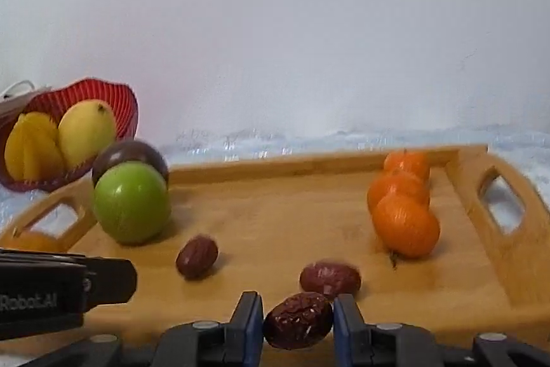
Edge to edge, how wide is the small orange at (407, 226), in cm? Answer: 4.1cm
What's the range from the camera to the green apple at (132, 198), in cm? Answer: 31.9cm
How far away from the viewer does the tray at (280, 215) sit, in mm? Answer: 361mm
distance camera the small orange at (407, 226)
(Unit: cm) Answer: 26.3cm
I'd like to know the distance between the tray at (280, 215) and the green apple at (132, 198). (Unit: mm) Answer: 112mm
